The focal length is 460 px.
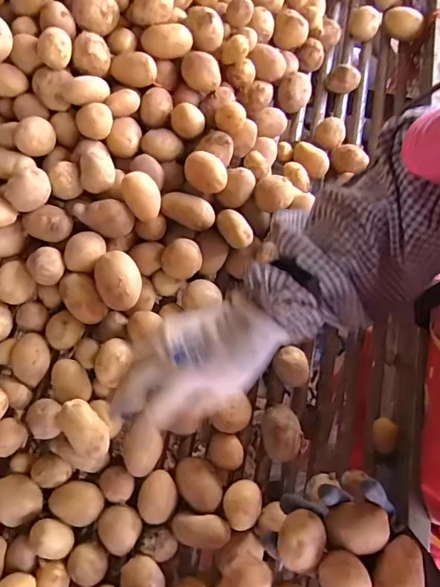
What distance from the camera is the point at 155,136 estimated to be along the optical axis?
1.950 ft

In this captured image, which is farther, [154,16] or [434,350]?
[154,16]

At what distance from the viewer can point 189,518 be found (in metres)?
0.484

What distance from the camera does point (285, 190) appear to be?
56.9 centimetres

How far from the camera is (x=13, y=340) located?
0.547m

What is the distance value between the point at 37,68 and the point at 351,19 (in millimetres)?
489

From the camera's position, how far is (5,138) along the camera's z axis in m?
0.573

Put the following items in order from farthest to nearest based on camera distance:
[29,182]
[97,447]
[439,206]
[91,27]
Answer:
[91,27] > [29,182] > [97,447] > [439,206]

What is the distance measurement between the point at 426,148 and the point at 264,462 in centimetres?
39.5

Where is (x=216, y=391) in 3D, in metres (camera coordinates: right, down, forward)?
(-0.003, 0.086, 0.401)

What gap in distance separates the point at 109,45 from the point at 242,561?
0.627 m

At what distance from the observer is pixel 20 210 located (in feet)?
1.775

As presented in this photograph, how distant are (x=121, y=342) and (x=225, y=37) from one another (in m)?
0.460

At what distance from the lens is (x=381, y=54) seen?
0.733m

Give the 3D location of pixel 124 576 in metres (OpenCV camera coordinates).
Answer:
(-0.096, 0.286, 0.465)

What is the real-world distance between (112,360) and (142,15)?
44.2cm

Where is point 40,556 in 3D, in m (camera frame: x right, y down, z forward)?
(-0.182, 0.266, 0.466)

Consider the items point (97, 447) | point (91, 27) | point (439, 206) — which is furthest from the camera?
point (91, 27)

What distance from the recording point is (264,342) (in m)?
0.390

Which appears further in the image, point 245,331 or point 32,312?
point 32,312

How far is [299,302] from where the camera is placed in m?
0.377

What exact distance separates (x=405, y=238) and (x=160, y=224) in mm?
301

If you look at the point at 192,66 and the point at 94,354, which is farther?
the point at 192,66
